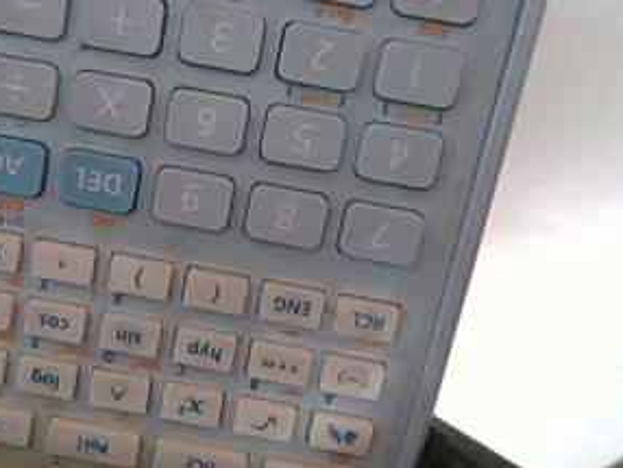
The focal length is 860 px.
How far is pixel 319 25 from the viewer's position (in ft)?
0.372

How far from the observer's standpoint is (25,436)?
0.119 metres

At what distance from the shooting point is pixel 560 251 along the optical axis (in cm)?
22.5

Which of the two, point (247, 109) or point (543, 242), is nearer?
point (247, 109)

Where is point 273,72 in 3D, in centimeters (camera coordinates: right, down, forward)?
(-0.5, -2.1, 11.5)

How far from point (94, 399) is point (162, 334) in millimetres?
14

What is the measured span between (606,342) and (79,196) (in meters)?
0.158

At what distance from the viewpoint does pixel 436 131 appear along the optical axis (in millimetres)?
118

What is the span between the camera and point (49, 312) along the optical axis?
0.382 feet

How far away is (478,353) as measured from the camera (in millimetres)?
227

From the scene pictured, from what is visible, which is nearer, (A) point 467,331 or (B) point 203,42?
(B) point 203,42

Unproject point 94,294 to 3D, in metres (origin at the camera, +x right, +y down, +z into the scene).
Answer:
(-0.030, 0.008, 0.117)

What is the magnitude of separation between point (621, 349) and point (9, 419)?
16.3 cm

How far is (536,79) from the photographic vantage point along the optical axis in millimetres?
220

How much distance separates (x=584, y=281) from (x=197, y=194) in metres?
0.139

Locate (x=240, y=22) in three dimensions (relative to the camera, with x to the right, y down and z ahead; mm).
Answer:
(-9, -27, 112)

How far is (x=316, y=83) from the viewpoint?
0.114m

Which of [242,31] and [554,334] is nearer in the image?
[242,31]

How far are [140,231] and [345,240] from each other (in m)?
0.028

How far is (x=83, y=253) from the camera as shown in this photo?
0.378 ft
